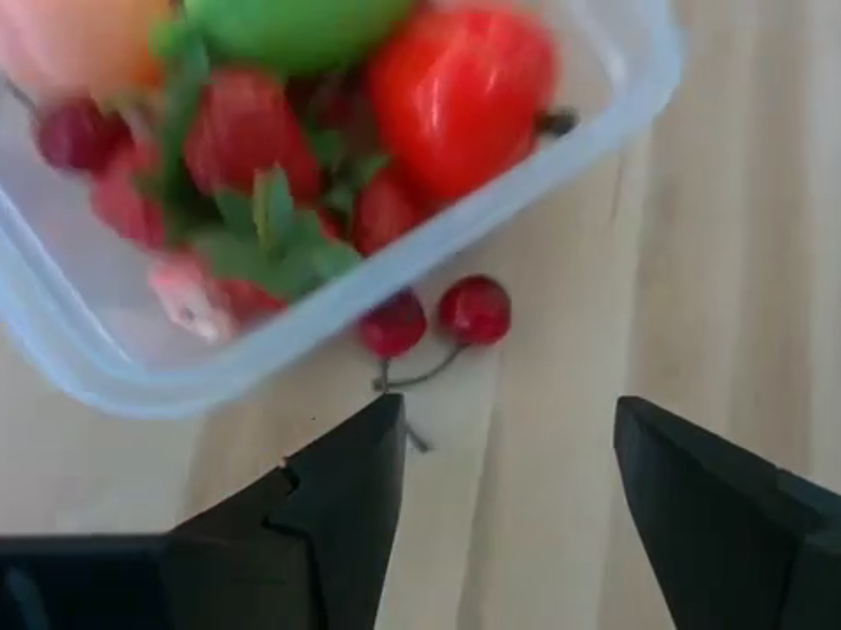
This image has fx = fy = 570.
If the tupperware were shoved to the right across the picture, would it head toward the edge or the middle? The middle
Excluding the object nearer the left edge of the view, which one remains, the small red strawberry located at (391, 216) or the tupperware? The small red strawberry
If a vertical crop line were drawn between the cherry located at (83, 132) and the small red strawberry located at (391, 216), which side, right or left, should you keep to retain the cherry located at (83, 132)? Left
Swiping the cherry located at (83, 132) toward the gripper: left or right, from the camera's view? Right
